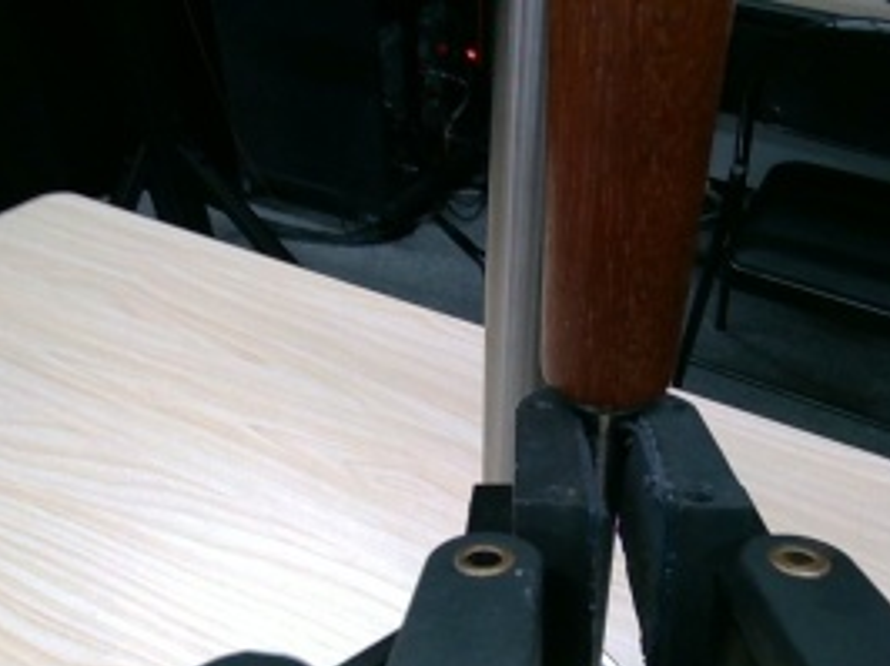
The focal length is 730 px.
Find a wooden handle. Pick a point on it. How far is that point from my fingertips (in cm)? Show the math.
Where the fingertips would meet: pixel (595, 443), depth ≈ 11.2 cm
Wooden handle: pixel (634, 48), depth ≈ 7.4 cm
Forward = object depth − fingertip depth = 7.4 − 11.2 = -3.8 cm
Right of the fingertips ≈ 0.1 cm
Down from the fingertips ≈ -4.3 cm
Distance = √(forward² + right² + down²) = √((-3.8)² + 0.1² + (-4.3)²) = 5.7 cm
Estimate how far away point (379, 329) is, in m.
0.569
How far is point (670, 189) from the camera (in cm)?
8.2
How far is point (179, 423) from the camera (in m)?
0.484
